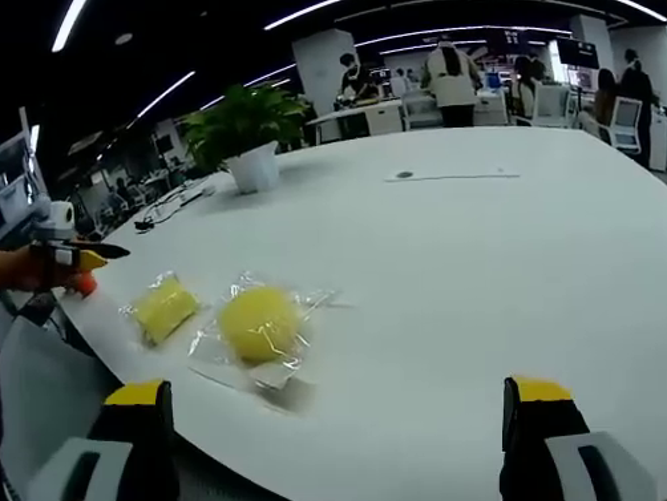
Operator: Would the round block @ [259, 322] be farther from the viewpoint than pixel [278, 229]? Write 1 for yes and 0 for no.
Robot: 0
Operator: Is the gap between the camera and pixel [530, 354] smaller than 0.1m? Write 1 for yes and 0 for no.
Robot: 0
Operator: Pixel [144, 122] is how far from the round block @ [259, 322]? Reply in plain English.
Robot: Roughly 6.546m in a straight line.
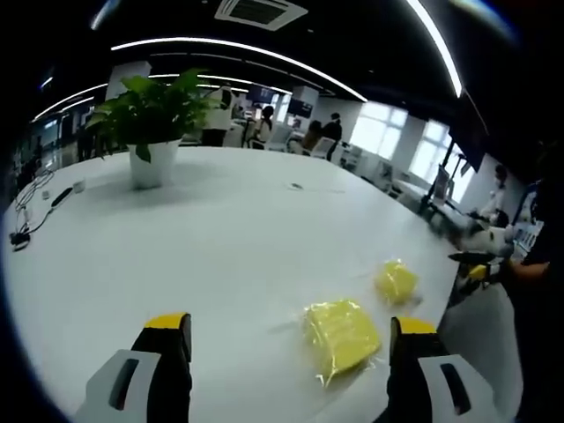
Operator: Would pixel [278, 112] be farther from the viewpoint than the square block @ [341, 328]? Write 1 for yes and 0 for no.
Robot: 1
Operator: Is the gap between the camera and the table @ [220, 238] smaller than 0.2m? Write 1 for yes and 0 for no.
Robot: 0
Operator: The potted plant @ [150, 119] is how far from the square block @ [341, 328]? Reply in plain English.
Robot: Roughly 0.518m in a straight line.
